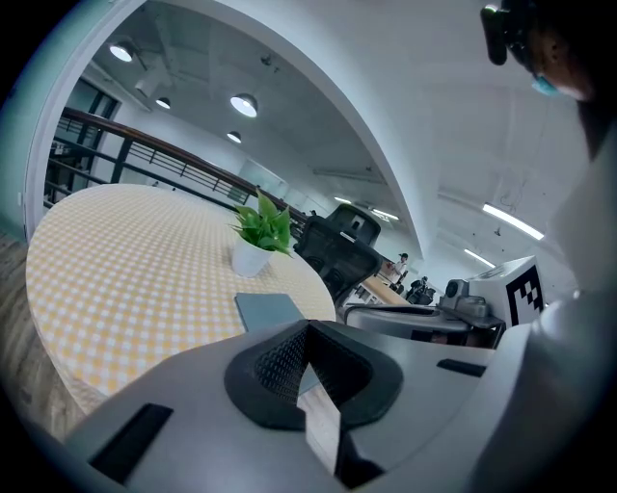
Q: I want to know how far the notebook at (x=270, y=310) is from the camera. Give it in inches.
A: about 11.4in
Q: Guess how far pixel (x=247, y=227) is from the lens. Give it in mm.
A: about 313mm
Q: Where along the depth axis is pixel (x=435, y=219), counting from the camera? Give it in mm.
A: about 3573mm
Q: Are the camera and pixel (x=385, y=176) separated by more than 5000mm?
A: no
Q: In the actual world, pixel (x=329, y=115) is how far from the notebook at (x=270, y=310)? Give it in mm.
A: about 3331mm
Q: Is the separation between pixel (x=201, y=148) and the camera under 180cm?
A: no
